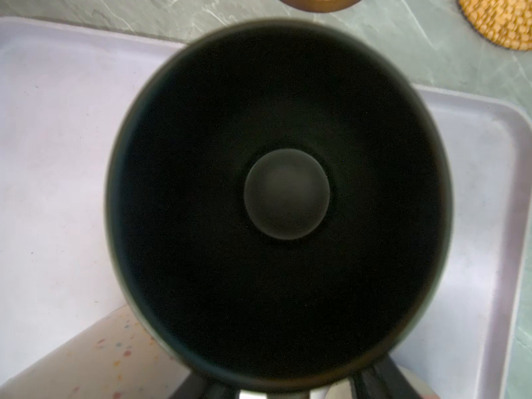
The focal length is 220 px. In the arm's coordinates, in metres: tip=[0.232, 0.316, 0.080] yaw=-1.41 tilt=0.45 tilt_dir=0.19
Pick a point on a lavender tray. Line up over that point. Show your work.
Lavender tray: pixel (46, 138)
Spot straight below the gripper: (294, 266)
Error right in the image ~ -0.171 m
Error up in the image ~ 0.085 m
Image right, in the arm's axes = (cos(yaw), sin(yaw)) = (cos(-1.41), sin(-1.41)) = (0.160, -0.987)
Image up, in the arm's axes = (-sin(yaw), cos(yaw)) = (0.987, 0.160)
Move = error right * image right + error up * image up = -0.171 * (0.160, -0.987) + 0.085 * (0.987, 0.160) = (0.057, 0.182) m
New position = tip + move = (0.232, 0.316) + (0.057, 0.182) = (0.289, 0.498) m
Length of the move = sqrt(0.057**2 + 0.182**2) = 0.191 m
Lined up already (within 0.02 m)? 0.191 >= 0.02, so no
